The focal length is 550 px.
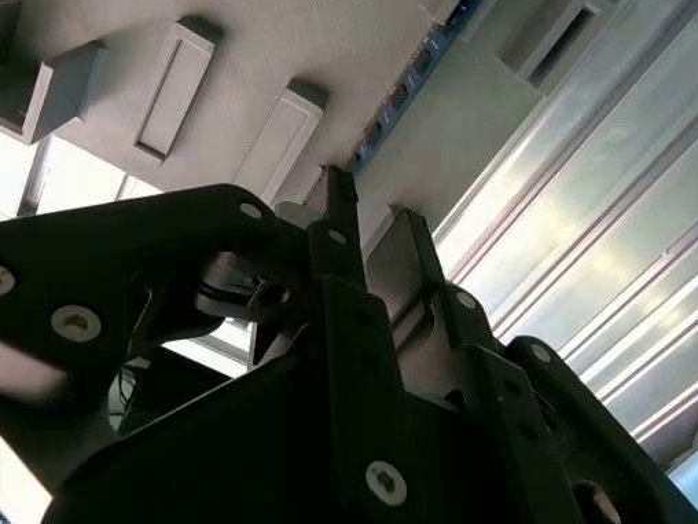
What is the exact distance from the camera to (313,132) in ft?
0.74

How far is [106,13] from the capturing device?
0.669ft

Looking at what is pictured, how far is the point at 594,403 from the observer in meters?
0.12

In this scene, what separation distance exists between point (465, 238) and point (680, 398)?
167 mm

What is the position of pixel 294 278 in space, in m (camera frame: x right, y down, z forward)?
(-0.012, 0.003, 0.115)

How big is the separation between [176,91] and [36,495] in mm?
179

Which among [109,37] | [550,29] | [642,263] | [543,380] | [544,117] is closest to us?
[543,380]

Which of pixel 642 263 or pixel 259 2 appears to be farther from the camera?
pixel 642 263

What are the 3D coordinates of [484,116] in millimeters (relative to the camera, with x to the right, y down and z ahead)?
(55, -60, 224)

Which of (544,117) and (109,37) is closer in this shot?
(109,37)

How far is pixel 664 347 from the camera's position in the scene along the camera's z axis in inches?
11.54

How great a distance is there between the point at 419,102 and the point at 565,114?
6.2 centimetres

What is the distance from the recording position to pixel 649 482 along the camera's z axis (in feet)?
0.32

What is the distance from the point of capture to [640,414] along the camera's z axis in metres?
0.32

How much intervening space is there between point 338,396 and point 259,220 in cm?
4.9

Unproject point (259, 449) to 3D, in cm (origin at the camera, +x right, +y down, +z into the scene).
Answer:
(-1.2, 2.4, 7.1)

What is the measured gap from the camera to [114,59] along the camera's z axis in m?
0.21

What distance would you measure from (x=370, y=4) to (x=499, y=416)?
0.542 ft

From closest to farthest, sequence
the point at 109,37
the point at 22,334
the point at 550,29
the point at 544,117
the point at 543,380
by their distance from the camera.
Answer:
1. the point at 22,334
2. the point at 543,380
3. the point at 550,29
4. the point at 109,37
5. the point at 544,117

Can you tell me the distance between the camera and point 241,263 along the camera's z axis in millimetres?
109

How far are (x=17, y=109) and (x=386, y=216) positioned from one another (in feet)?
0.51

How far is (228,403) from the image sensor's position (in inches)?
2.96

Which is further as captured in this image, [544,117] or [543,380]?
[544,117]
